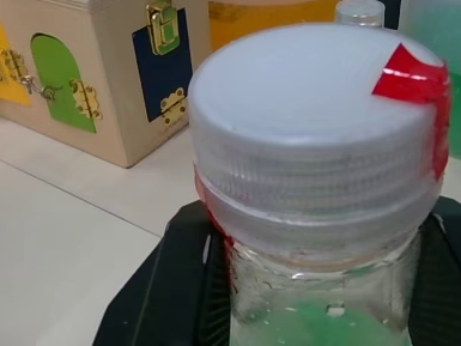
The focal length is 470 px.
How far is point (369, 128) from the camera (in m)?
0.057
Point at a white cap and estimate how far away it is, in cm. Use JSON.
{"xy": [315, 173], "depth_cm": 5.7}
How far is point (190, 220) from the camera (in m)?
0.075
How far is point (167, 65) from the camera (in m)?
0.357
